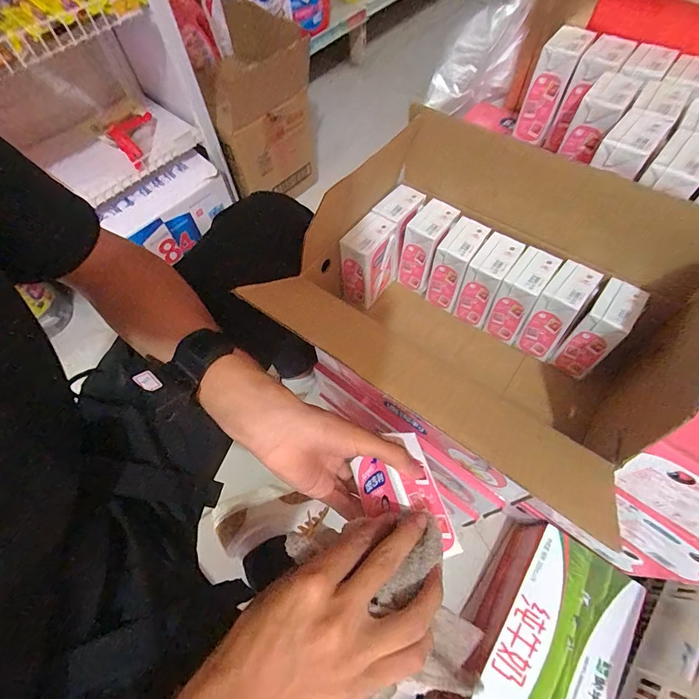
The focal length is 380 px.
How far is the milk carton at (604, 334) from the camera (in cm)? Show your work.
Edges: (634, 286), (567, 374)
Real size: about 12.8 cm
Size in pixels = sqrt((634 - 567)^2 + (374 - 286)^2) = 111 px
Depth = focal length * real size / size in pixels = 380 * 12.8 / 111 = 43.8 cm
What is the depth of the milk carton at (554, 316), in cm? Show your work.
Edges: (586, 267), (526, 353)
Real size: about 12.7 cm
Size in pixels = sqrt((586 - 526)^2 + (353 - 267)^2) = 105 px
Depth = focal length * real size / size in pixels = 380 * 12.7 / 105 = 46.0 cm
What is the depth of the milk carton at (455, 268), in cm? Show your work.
Edges: (474, 220), (432, 304)
Real size: about 12.4 cm
Size in pixels = sqrt((474 - 432)^2 + (304 - 220)^2) = 94 px
Depth = focal length * real size / size in pixels = 380 * 12.4 / 94 = 50.1 cm
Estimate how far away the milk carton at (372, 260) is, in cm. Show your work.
Edges: (369, 212), (369, 307)
Real size: about 12.6 cm
Size in pixels = 307 - 212 = 95 px
Depth = focal length * real size / size in pixels = 380 * 12.6 / 95 = 50.4 cm
